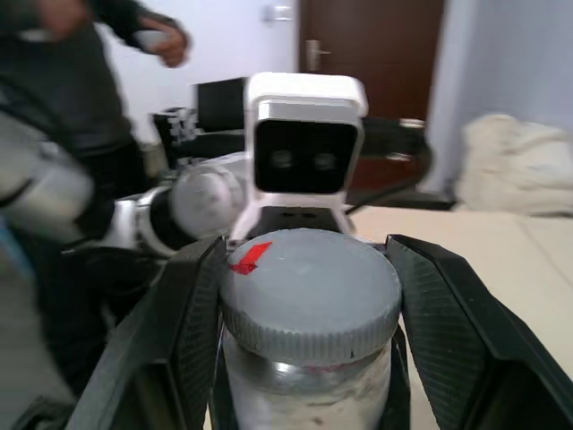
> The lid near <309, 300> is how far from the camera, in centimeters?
It's about 8.2 centimeters away.
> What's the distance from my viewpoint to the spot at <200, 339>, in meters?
I'd estimate 0.069 meters.
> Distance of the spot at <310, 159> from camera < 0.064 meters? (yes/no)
No.
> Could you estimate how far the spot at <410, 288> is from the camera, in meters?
Approximately 0.085 meters.
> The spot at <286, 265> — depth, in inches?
That's 3.7 inches.
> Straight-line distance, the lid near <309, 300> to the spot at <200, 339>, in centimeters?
Around 2.6 centimeters, point to point.
